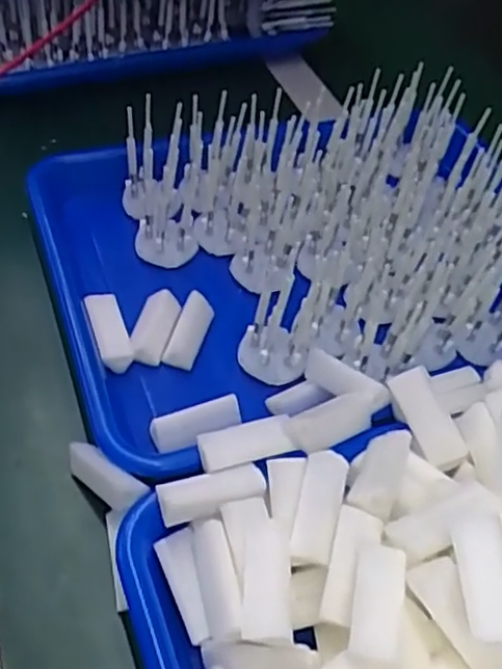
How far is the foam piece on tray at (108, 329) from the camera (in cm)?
38.5
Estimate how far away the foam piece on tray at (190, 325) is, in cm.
39.7
